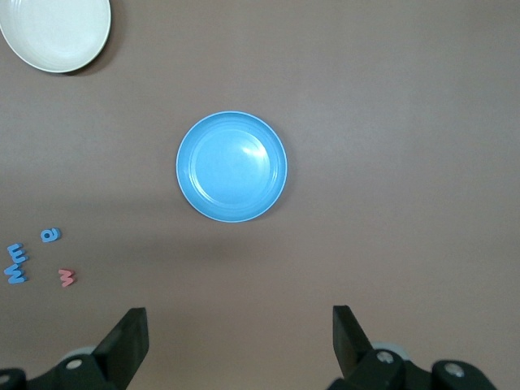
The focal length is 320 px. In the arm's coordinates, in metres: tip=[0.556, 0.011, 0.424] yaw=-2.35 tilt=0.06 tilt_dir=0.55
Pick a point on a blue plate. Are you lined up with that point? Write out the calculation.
Blue plate: at (231, 158)
Where the gripper would land: (266, 206)
Gap right in the image: about -0.062 m
Gap up in the image: about 0.085 m
Image right, in the arm's axes = (cos(yaw), sin(yaw)) = (cos(-2.35), sin(-2.35)) = (-0.703, -0.711)
Image up, in the arm's axes = (-sin(yaw), cos(yaw)) = (0.711, -0.703)
Move = gap right * image right + gap up * image up = -0.062 * (-0.703, -0.711) + 0.085 * (0.711, -0.703) = (0.104, -0.016) m
Target = tip + move = (0.556, 0.011) + (0.104, -0.016) = (0.660, -0.005) m
Length of the move = sqrt(0.104^2 + (-0.016)^2) = 0.105 m
Lined up (within 0.02 m)? 0.105 >= 0.02, so no
